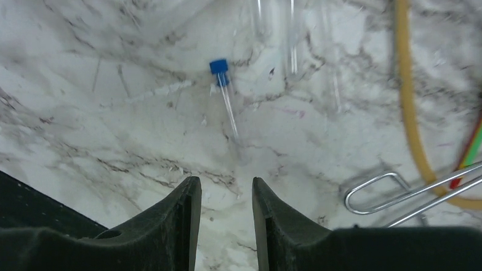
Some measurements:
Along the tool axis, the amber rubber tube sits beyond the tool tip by 2 cm.
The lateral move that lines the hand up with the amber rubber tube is 19 cm to the right.
